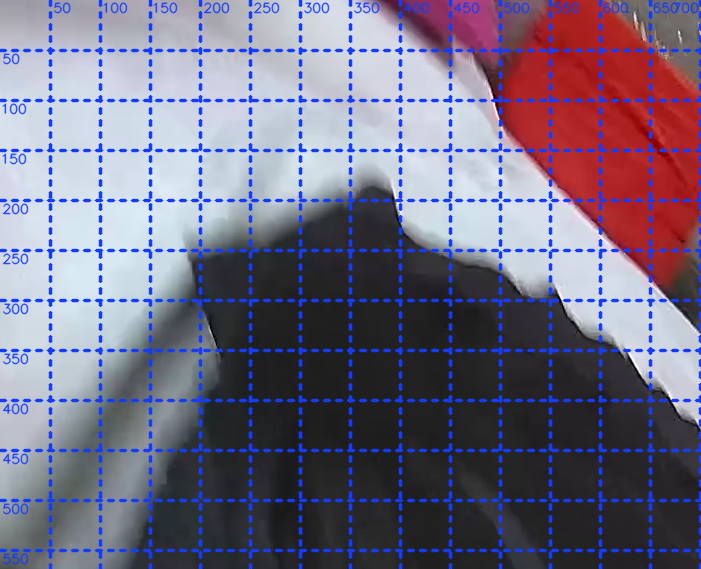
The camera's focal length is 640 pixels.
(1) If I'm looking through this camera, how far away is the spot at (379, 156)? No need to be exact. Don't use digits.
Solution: fifty-two centimetres
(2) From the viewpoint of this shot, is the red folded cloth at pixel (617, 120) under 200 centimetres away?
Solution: yes
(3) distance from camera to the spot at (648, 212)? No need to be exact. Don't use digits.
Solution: eighty-eight centimetres
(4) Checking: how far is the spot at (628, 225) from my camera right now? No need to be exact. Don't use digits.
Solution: eighty-seven centimetres
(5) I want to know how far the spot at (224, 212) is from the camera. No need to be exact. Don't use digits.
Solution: thirty-two centimetres
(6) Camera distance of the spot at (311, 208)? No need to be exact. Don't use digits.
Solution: thirty-seven centimetres
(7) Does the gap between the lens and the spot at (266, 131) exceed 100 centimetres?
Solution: no
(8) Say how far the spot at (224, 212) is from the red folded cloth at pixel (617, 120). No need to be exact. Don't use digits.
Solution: seventy-six centimetres
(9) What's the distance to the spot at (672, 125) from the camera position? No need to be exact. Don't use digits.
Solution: ninety-one centimetres
